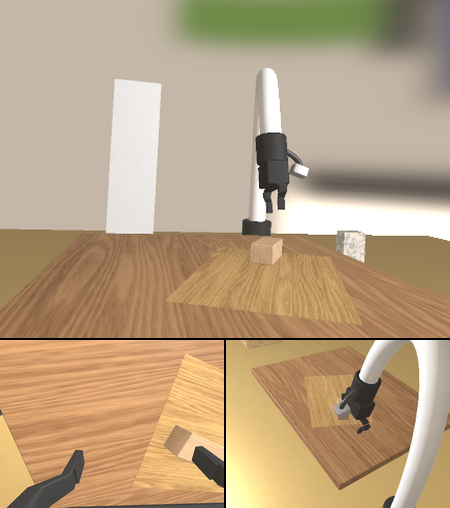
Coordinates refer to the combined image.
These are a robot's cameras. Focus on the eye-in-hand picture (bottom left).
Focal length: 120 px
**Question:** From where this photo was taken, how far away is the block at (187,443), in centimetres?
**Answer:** The depth is 16.8 cm.

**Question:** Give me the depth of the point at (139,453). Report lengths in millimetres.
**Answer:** Maybe 201 mm.

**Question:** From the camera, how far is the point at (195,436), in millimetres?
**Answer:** It's about 166 mm away.

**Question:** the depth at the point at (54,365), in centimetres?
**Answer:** About 13.7 cm from the camera.

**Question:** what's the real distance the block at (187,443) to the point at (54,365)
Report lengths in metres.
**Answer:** Approximately 0.199 m.

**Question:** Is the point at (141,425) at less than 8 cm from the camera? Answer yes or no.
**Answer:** No.

